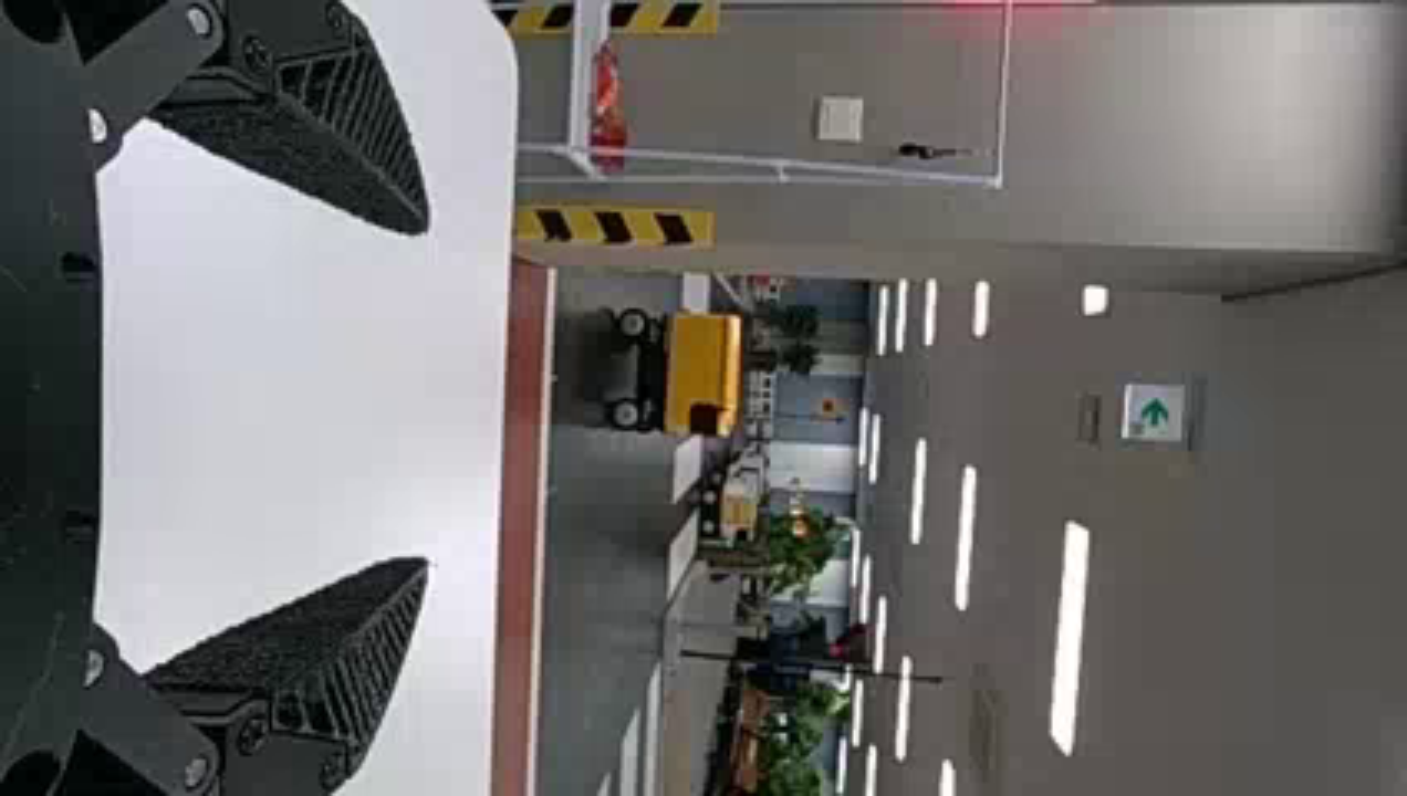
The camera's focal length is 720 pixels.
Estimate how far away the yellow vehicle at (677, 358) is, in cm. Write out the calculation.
True span ≈ 68.8 cm
Endpoints: (672, 433), (680, 317)
Span in the image = √((680 − 672)² + (433 − 317)²) = 116 px
Distance = focal length × true span / span in the image = 720 × 68.8 / 116 = 427.0 cm
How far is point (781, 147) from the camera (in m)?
2.14
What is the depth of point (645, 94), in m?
2.20
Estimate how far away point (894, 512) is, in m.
9.57
